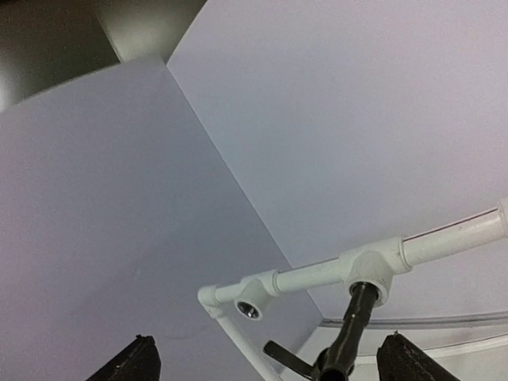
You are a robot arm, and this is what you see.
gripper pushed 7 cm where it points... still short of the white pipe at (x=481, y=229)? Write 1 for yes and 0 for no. 1
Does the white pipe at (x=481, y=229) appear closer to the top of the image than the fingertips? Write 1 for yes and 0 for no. 1
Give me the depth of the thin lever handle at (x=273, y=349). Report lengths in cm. 15.9
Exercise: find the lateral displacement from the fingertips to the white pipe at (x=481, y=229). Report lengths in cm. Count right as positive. 15.4
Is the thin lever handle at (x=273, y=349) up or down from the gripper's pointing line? down
